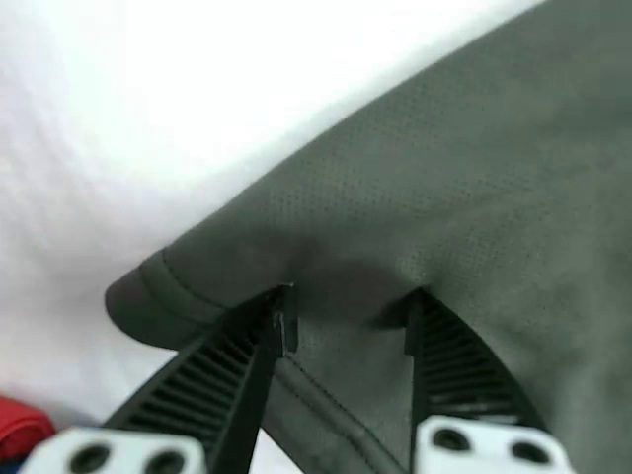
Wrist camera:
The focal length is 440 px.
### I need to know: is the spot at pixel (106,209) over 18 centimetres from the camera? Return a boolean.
false

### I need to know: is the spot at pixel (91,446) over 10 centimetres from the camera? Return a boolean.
false

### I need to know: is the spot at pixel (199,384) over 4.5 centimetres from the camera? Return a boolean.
true

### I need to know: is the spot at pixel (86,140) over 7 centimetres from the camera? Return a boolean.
true

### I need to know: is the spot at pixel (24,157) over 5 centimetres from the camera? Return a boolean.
true

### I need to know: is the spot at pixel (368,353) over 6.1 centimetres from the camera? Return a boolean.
true

